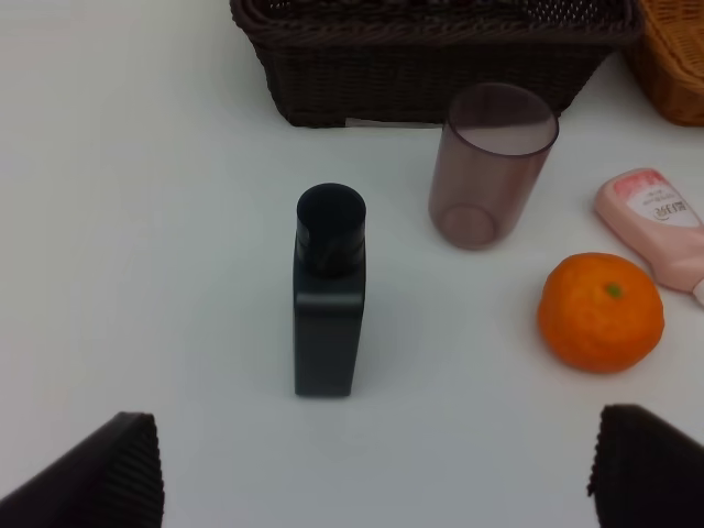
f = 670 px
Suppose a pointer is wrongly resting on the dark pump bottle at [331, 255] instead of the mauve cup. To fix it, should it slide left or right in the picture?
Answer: right
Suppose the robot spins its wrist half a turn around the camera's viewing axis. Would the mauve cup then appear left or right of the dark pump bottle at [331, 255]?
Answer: left
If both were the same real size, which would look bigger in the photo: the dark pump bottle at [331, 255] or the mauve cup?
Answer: the dark pump bottle
